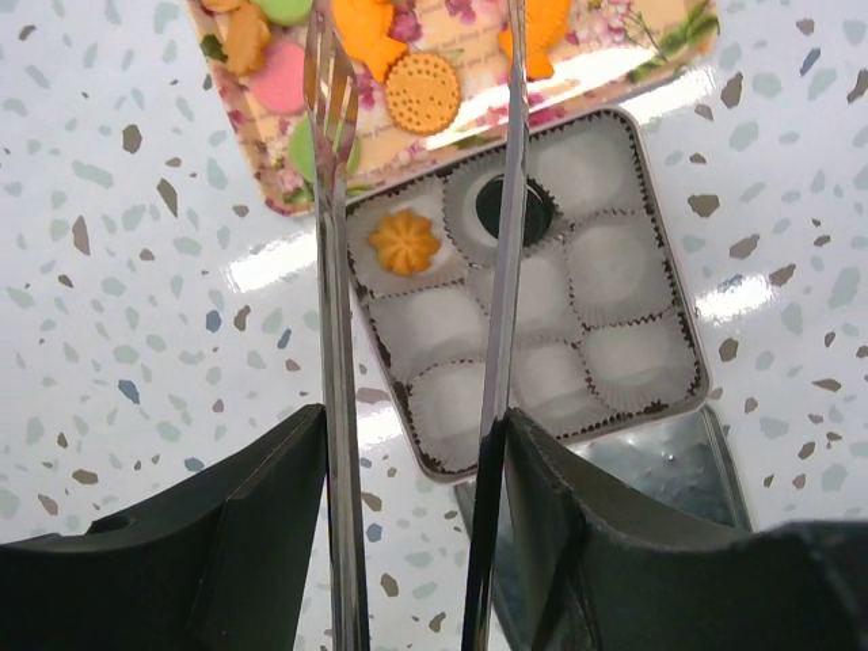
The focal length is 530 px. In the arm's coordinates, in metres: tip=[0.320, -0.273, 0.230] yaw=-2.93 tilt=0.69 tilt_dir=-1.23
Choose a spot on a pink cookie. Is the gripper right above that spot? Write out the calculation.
Pink cookie: pixel (275, 87)
Going straight down, the gripper lands at: (460, 318)
Error right in the picture ≈ -0.119 m
Error up in the picture ≈ 0.148 m
Picture right, in the arm's axes = (cos(yaw), sin(yaw)) = (cos(-2.93), sin(-2.93)) = (-0.978, -0.210)
Picture up, in the arm's axes = (-sin(yaw), cos(yaw)) = (0.210, -0.978)
Move = error right * picture right + error up * picture up = -0.119 * (-0.978, -0.210) + 0.148 * (0.210, -0.978) = (0.147, -0.120) m
New position = tip + move = (0.320, -0.273) + (0.147, -0.120) = (0.467, -0.393) m
Length of the move = sqrt(0.147^2 + (-0.120)^2) = 0.190 m
Lined up (within 0.02 m)? 0.190 >= 0.02, so no
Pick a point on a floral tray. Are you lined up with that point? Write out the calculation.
Floral tray: pixel (621, 46)
Going straight down, the gripper lands at: (460, 318)
Error right in the picture ≈ 0.097 m
Error up in the picture ≈ 0.168 m
Picture right, in the arm's axes = (cos(yaw), sin(yaw)) = (cos(-2.93), sin(-2.93)) = (-0.978, -0.210)
Picture up, in the arm's axes = (-sin(yaw), cos(yaw)) = (0.210, -0.978)
Move = error right * picture right + error up * picture up = 0.097 * (-0.978, -0.210) + 0.168 * (0.210, -0.978) = (-0.060, -0.185) m
New position = tip + move = (0.320, -0.273) + (-0.060, -0.185) = (0.260, -0.458) m
Length of the move = sqrt((-0.060)^2 + (-0.185)^2) = 0.194 m
Lined up (within 0.02 m)? 0.194 >= 0.02, so no
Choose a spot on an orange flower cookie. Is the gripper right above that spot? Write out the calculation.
Orange flower cookie: pixel (404, 244)
Going straight down, the gripper lands at: (460, 318)
Error right in the picture ≈ -0.036 m
Error up in the picture ≈ 0.049 m
Picture right, in the arm's axes = (cos(yaw), sin(yaw)) = (cos(-2.93), sin(-2.93)) = (-0.978, -0.210)
Picture up, in the arm's axes = (-sin(yaw), cos(yaw)) = (0.210, -0.978)
Move = error right * picture right + error up * picture up = -0.036 * (-0.978, -0.210) + 0.049 * (0.210, -0.978) = (0.045, -0.040) m
New position = tip + move = (0.320, -0.273) + (0.045, -0.040) = (0.365, -0.313) m
Length of the move = sqrt(0.045^2 + (-0.040)^2) = 0.060 m
Lined up (within 0.02 m)? 0.060 >= 0.02, so no
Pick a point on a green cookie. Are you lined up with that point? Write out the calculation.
Green cookie: pixel (300, 141)
Going straight down, the gripper lands at: (460, 318)
Error right in the picture ≈ -0.104 m
Error up in the picture ≈ 0.114 m
Picture right, in the arm's axes = (cos(yaw), sin(yaw)) = (cos(-2.93), sin(-2.93)) = (-0.978, -0.210)
Picture up, in the arm's axes = (-sin(yaw), cos(yaw)) = (0.210, -0.978)
Move = error right * picture right + error up * picture up = -0.104 * (-0.978, -0.210) + 0.114 * (0.210, -0.978) = (0.126, -0.090) m
New position = tip + move = (0.320, -0.273) + (0.126, -0.090) = (0.446, -0.363) m
Length of the move = sqrt(0.126^2 + (-0.090)^2) = 0.155 m
Lined up (within 0.02 m)? 0.155 >= 0.02, so no
